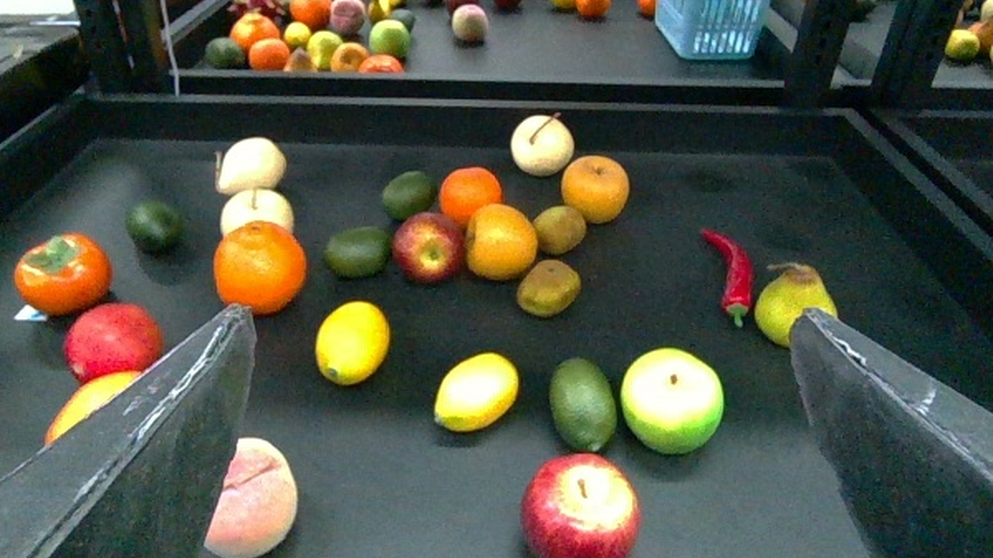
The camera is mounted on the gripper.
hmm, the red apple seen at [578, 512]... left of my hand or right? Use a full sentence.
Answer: Relative to the end effector, the red apple seen at [578, 512] falls on the right.
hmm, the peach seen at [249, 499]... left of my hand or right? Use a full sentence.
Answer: Relative to the end effector, the peach seen at [249, 499] falls on the left.
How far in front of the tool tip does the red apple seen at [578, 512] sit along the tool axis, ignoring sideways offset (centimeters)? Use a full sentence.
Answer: In the gripper's forward direction, the gap from the tips to the red apple seen at [578, 512] measures 20.3 cm.
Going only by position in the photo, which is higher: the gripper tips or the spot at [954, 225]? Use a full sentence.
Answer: In the photo, the spot at [954, 225] appears higher than the gripper tips.
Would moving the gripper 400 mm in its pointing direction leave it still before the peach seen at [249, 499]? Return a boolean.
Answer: false
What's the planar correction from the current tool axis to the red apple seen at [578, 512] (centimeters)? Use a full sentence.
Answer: The alignment correction needed for the red apple seen at [578, 512] in the tool frame is 7.1 cm right and 35.4 cm down.
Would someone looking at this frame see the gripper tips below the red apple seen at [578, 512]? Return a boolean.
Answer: False.
